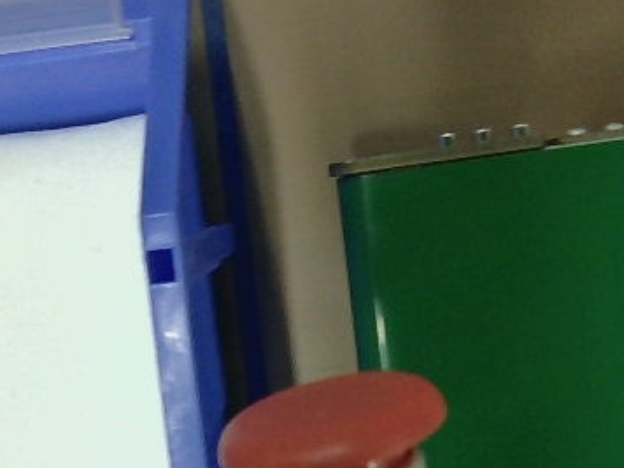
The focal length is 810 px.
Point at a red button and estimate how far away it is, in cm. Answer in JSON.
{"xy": [332, 437], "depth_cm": 13.0}
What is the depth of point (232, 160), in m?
0.379
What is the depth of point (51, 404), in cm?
36.6
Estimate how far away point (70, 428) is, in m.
0.368
